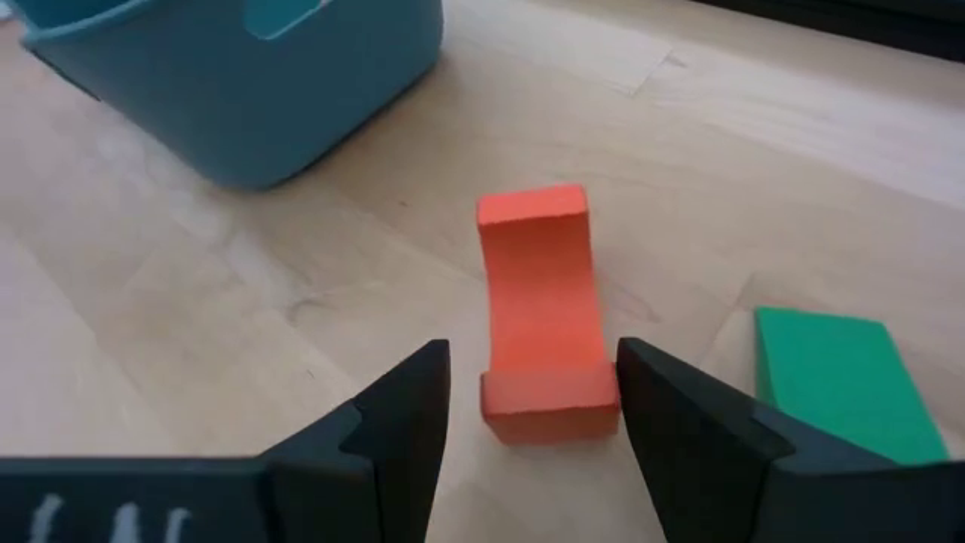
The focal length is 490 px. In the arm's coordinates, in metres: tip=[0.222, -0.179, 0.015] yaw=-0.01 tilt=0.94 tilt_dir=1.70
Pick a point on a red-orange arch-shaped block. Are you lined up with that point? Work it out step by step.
Red-orange arch-shaped block: at (539, 308)
Spot straight below the gripper: (530, 358)
Gap right in the picture ≈ 0.002 m
Gap up in the picture ≈ 0.018 m
Picture right, in the arm's axes = (cos(yaw), sin(yaw)) = (cos(-0.01), sin(-0.01)) = (1.000, -0.010)
Picture up, in the arm's axes = (-sin(yaw), cos(yaw)) = (0.010, 1.000)
Move = gap right × picture right + gap up × picture up = 0.002 × (1.000, -0.010) + 0.018 × (0.010, 1.000) = (0.002, 0.018) m
Target = tip + move = (0.222, -0.179) + (0.002, 0.018) = (0.224, -0.161) m
Length of the move = √(0.002² + 0.018²) = 0.018 m
Lined up (within 0.02 m)? 0.018 < 0.02, so yes
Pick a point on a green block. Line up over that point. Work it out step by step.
Green block: at (837, 376)
Spot straight below the gripper: (530, 358)
Gap right in the picture ≈ 0.067 m
Gap up in the picture ≈ -0.003 m
Picture right, in the arm's axes = (cos(yaw), sin(yaw)) = (cos(-0.01), sin(-0.01)) = (1.000, -0.010)
Picture up, in the arm's axes = (-sin(yaw), cos(yaw)) = (0.010, 1.000)
Move = gap right × picture right + gap up × picture up = 0.067 × (1.000, -0.010) + (-0.003) × (0.010, 1.000) = (0.067, -0.004) m
Target = tip + move = (0.222, -0.179) + (0.067, -0.004) = (0.289, -0.183) m
Length of the move = √(0.067² + (-0.004)²) = 0.067 m
Lined up already (within 0.02 m)? 0.067 ≥ 0.02, so no
